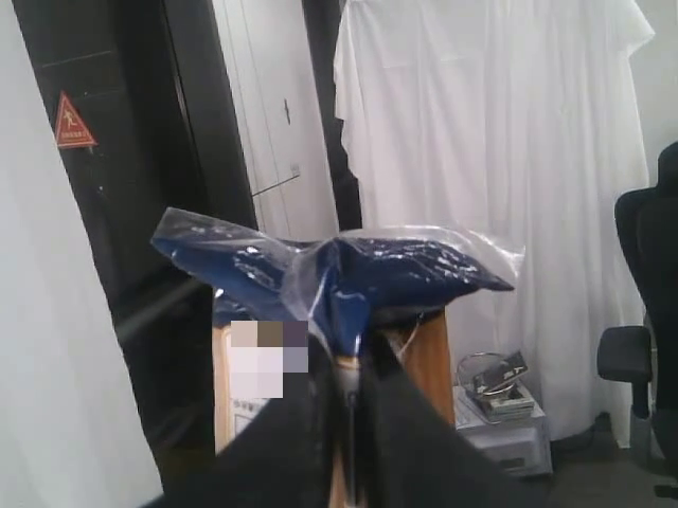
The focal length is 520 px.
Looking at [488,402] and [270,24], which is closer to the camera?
[488,402]

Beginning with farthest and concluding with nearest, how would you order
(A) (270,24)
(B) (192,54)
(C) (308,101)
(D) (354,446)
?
1. (C) (308,101)
2. (A) (270,24)
3. (B) (192,54)
4. (D) (354,446)

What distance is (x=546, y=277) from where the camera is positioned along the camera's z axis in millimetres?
2030

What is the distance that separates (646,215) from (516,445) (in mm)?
1105

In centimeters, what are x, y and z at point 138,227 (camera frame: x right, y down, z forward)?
(-83.2, -1.4, 217.6)

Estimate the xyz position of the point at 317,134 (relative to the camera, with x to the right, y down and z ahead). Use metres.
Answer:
(-0.143, -0.643, 3.507)

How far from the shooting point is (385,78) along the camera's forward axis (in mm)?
2160

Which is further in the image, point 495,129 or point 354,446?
point 495,129

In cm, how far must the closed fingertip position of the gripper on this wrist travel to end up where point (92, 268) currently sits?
67.9

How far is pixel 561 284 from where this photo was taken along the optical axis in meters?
2.01

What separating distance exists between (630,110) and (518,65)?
1.373 feet

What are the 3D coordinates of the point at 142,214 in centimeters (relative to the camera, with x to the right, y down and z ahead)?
(-82.7, -6.7, 220.8)

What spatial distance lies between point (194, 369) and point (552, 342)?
173.9cm

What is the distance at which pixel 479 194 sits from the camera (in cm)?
209.1

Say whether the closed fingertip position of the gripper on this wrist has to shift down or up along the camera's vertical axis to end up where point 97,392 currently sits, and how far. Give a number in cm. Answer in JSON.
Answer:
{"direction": "down", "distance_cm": 18.6}

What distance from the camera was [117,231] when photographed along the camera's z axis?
6.753ft

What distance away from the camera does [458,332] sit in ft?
7.31

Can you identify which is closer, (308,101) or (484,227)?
(484,227)

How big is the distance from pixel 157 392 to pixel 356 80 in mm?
1734

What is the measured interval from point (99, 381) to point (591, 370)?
192.2 centimetres

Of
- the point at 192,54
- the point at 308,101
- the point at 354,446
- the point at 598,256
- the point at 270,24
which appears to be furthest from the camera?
the point at 308,101

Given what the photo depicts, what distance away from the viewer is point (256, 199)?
256.2cm

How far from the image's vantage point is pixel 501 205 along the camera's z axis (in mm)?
2048

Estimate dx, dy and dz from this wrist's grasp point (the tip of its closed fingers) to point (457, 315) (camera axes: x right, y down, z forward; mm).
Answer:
(500, 331, 2090)

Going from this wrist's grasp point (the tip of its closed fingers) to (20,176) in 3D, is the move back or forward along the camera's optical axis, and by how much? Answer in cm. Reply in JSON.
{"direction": "forward", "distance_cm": 49.1}

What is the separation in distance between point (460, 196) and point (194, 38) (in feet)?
4.32

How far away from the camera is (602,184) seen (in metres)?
1.91
